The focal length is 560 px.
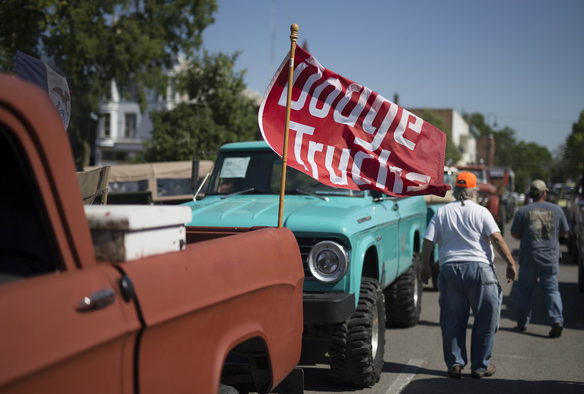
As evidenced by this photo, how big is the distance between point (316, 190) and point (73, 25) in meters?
17.7

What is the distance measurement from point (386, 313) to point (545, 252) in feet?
7.09

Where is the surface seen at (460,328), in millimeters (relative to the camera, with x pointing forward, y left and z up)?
(5320, -1604, -1255)

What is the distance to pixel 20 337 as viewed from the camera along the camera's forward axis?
4.66 feet

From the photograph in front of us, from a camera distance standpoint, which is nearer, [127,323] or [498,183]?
[127,323]

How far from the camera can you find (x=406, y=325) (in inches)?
289

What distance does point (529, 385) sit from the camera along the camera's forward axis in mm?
5145

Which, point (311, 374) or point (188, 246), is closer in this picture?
point (188, 246)

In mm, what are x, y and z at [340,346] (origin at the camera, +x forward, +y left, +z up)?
(4684, -408, -1250)

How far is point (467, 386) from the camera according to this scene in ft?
16.8

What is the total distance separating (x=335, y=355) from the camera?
4.77 meters

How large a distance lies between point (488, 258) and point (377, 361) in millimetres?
1449

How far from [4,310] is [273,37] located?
35.1 metres

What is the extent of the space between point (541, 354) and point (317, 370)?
8.41ft

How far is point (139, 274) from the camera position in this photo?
185 cm

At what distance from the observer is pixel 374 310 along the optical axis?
5.13 m

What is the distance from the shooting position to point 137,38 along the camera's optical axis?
866 inches

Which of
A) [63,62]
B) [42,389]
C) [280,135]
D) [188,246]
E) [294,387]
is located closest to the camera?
[42,389]

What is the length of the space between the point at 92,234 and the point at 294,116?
2.54m

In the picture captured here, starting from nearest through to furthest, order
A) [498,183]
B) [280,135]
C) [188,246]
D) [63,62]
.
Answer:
[188,246]
[280,135]
[63,62]
[498,183]

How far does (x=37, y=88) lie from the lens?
5.81 ft

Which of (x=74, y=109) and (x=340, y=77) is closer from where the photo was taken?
(x=340, y=77)

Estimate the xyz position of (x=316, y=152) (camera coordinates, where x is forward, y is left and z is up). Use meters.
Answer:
(4.24, -0.19, 0.34)
